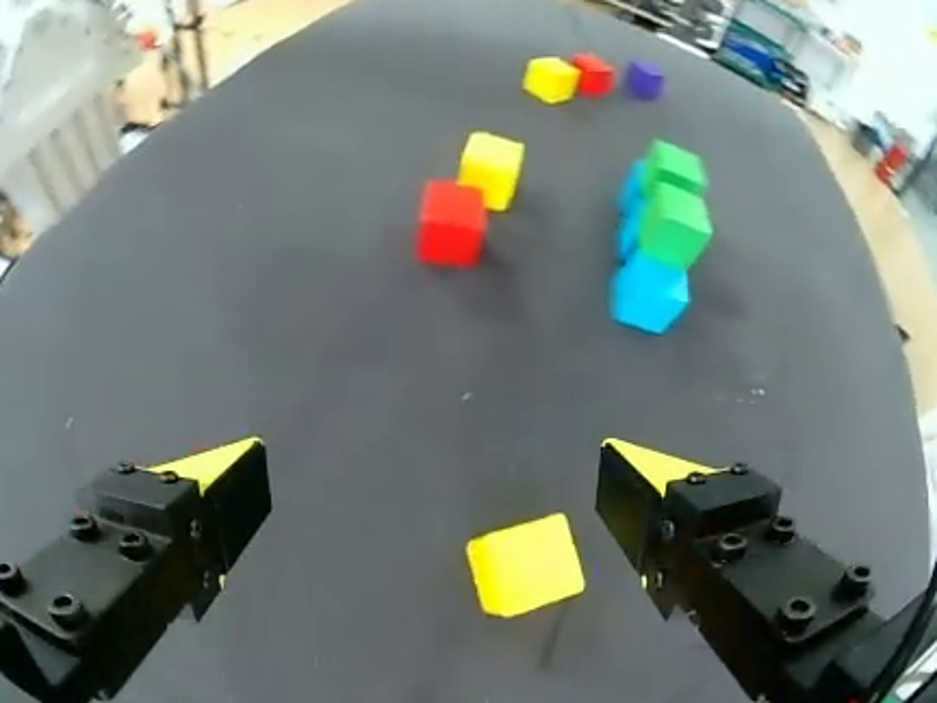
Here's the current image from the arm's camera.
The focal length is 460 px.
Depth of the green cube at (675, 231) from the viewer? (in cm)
20.4

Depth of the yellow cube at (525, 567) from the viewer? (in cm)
12.6

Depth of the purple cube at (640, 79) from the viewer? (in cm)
40.9

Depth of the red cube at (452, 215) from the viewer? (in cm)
21.8

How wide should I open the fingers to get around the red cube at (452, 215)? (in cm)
3.2

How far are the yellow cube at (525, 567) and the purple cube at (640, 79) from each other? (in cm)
45.0

